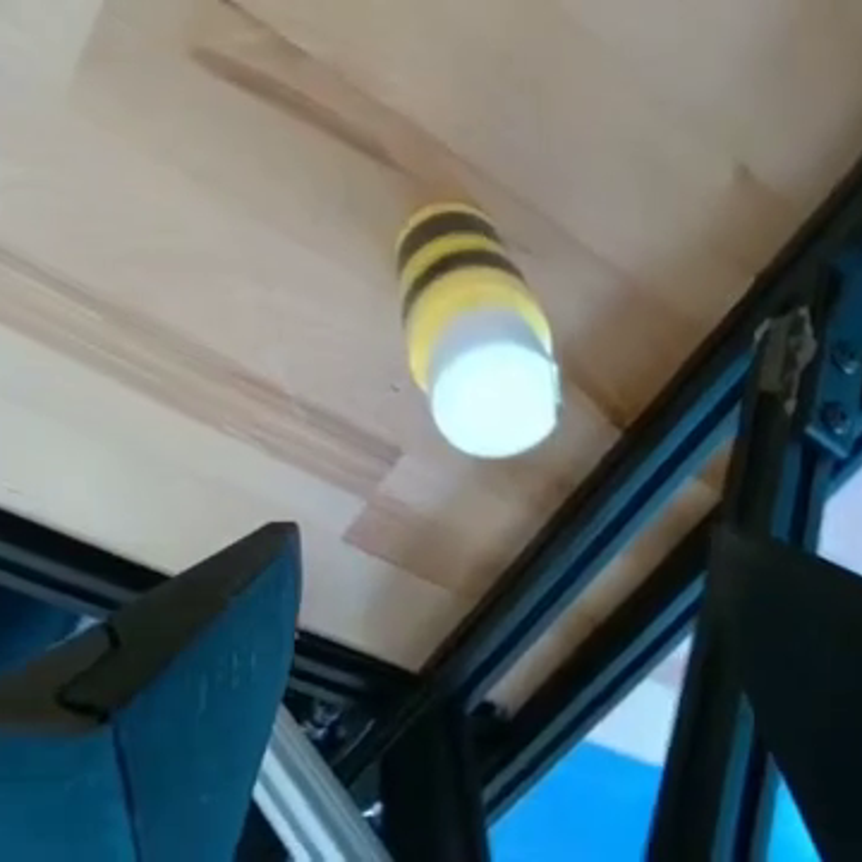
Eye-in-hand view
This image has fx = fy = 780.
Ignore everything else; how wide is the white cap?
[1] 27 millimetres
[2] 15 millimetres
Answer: 1
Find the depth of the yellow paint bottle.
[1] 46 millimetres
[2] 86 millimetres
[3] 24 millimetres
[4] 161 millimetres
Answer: 4
